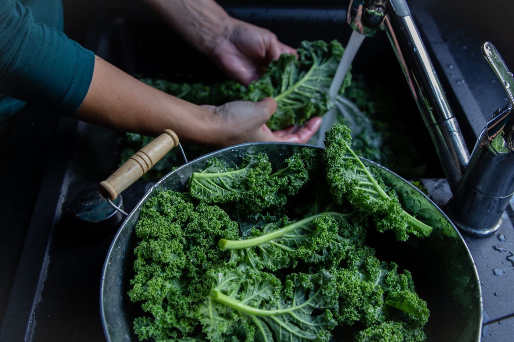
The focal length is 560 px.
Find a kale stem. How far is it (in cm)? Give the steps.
Location: (268, 235)
Edges: (221, 248), (338, 212)
Size in pixels = √((338 - 221)² + (248 - 212)²) = 122 px
Actual size ≈ 12.0 cm
Depth = focal length × actual size / size in pixels = 560 × 12.0 / 122 = 55.1 cm
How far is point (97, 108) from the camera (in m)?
0.664
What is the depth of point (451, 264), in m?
0.552
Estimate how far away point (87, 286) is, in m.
0.628
